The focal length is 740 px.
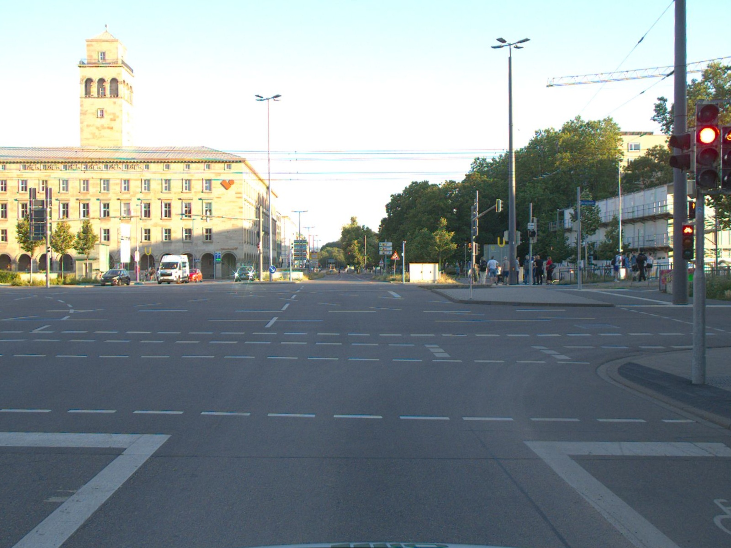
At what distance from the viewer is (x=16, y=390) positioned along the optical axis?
8.86m

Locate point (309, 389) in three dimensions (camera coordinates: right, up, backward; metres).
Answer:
(-0.70, -1.37, -9.17)

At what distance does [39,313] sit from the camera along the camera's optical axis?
885 inches

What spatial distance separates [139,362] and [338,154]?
84.1 ft

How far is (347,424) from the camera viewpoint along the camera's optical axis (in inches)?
292

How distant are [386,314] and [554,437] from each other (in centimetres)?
1475

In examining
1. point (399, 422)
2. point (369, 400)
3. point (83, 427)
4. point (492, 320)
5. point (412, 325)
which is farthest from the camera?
point (492, 320)

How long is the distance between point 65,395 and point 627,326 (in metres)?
13.2

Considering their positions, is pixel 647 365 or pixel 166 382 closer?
pixel 166 382

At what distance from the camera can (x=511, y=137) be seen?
46.4 meters

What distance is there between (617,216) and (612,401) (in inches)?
2635

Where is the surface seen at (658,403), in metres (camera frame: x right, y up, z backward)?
(3.44, -1.46, -8.76)

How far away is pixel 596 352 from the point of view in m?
13.7

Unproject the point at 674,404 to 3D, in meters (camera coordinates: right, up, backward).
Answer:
(3.64, -1.47, -8.78)

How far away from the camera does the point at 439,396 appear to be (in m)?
9.10

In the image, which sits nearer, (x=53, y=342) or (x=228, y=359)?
(x=228, y=359)

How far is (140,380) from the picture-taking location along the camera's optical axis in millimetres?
9808

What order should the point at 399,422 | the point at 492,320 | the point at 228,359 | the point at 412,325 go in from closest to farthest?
the point at 399,422
the point at 228,359
the point at 412,325
the point at 492,320

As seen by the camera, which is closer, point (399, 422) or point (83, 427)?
point (83, 427)

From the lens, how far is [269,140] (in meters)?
59.2

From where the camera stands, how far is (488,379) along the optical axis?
34.1 ft

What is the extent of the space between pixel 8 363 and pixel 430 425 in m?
7.31

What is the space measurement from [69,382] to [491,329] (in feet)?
34.0
